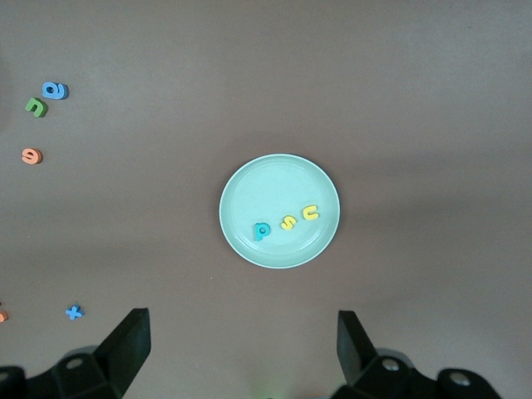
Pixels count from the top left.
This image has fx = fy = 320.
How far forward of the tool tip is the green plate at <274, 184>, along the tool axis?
Roughly 0.382 m.

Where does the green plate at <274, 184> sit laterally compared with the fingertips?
0.026 m right.

